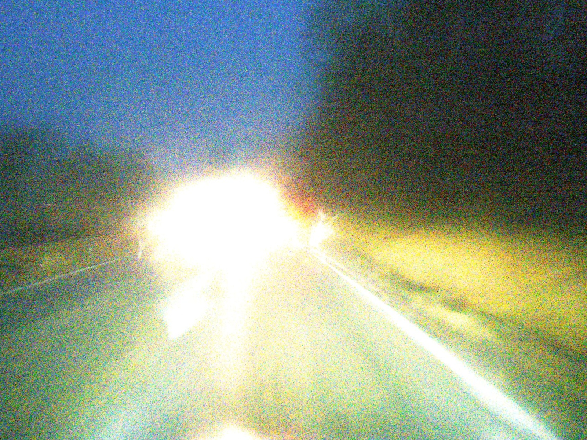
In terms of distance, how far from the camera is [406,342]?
24.3ft

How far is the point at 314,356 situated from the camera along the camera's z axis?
681 centimetres

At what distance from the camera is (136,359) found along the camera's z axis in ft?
20.9

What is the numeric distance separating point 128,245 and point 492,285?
692 inches

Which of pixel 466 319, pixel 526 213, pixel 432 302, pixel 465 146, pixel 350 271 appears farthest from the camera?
pixel 465 146

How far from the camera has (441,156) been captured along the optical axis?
24.0 metres

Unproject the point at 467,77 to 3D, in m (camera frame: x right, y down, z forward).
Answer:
(5.74, -4.47, 19.53)

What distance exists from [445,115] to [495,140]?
558 centimetres

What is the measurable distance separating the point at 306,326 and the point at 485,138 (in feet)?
42.7

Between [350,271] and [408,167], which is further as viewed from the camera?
[408,167]

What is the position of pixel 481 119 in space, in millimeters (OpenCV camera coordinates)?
(6043, -3081, 19103)

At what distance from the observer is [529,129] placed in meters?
15.5

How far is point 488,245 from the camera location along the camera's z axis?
1363 cm

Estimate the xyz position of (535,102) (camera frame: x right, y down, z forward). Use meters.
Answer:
(6.79, -3.15, 16.67)

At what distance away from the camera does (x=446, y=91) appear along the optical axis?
1994 centimetres

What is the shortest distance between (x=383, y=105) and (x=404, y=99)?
344 cm

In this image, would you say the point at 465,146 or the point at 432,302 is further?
the point at 465,146

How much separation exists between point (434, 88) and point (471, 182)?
8.64m

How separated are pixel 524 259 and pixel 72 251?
14.5 metres

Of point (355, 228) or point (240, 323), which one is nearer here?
point (240, 323)

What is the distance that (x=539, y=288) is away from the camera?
30.1 feet

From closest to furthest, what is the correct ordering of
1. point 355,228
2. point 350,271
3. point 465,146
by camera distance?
1. point 350,271
2. point 465,146
3. point 355,228

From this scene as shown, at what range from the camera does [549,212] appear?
13126 millimetres
